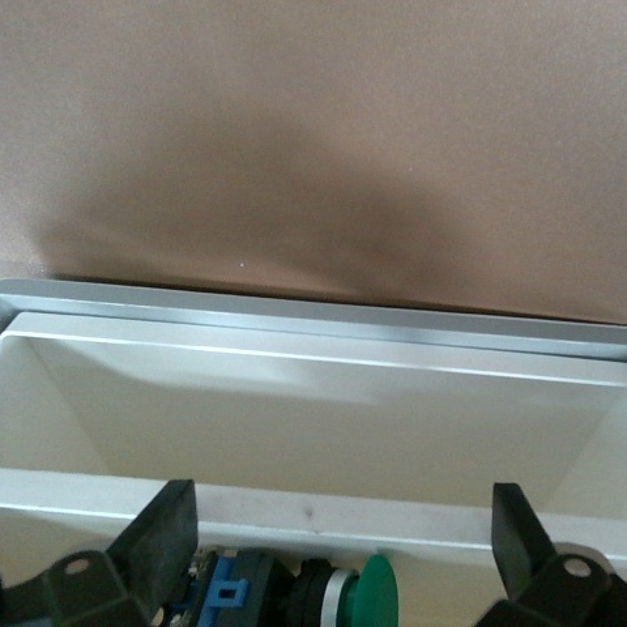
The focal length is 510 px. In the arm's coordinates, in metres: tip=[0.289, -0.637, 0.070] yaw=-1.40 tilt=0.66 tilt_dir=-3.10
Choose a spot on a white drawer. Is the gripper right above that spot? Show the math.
White drawer: pixel (348, 325)
Where the gripper would land: (344, 510)
Gap right in the picture ≈ -0.005 m
Gap up in the picture ≈ 0.021 m
Picture right, in the arm's axes = (cos(yaw), sin(yaw)) = (cos(-1.40), sin(-1.40)) = (0.170, -0.985)
Picture up, in the arm's axes = (-sin(yaw), cos(yaw)) = (0.985, 0.170)
Move = gap right × picture right + gap up × picture up = -0.005 × (0.170, -0.985) + 0.021 × (0.985, 0.170) = (0.020, 0.008) m
New position = tip + move = (0.289, -0.637) + (0.020, 0.008) = (0.309, -0.629) m
Length of the move = √(0.020² + 0.008²) = 0.022 m
Lined up (within 0.02 m)? 0.022 ≥ 0.02, so no
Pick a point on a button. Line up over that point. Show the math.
Button: pixel (375, 594)
Where the gripper would land: (344, 510)
Gap right in the picture ≈ 0.013 m
Gap up in the picture ≈ 0.009 m (as if seen from straight overhead; perspective puts the point's pixel below the landing spot)
Picture right, in the arm's axes = (cos(yaw), sin(yaw)) = (cos(-1.40), sin(-1.40)) = (0.170, -0.985)
Picture up, in the arm's axes = (-sin(yaw), cos(yaw)) = (0.985, 0.170)
Move = gap right × picture right + gap up × picture up = 0.013 × (0.170, -0.985) + 0.009 × (0.985, 0.170) = (0.011, -0.011) m
New position = tip + move = (0.289, -0.637) + (0.011, -0.011) = (0.300, -0.648) m
Length of the move = √(0.011² + (-0.011)²) = 0.016 m
Lined up before moving (within 0.02 m)? 0.016 < 0.02, so yes
